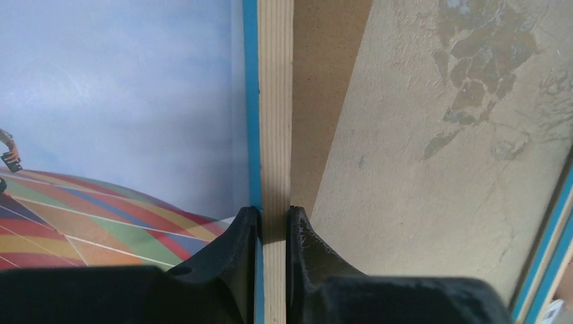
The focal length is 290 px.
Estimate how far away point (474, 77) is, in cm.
19.4
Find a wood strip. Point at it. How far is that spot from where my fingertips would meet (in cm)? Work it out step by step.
Where the fingertips would meet: pixel (275, 214), depth ≈ 14.8 cm
Wood strip: pixel (277, 104), depth ≈ 12.7 cm
Forward = object depth - fingertip depth = 12.7 - 14.8 = -2.1 cm
Right of the fingertips ≈ 0.2 cm
Down from the fingertips ≈ -5.1 cm
Distance = sqrt(forward^2 + right^2 + down^2) = sqrt((-2.1)^2 + 0.2^2 + (-5.1)^2) = 5.5 cm
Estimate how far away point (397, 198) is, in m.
0.205
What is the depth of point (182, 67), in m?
0.119
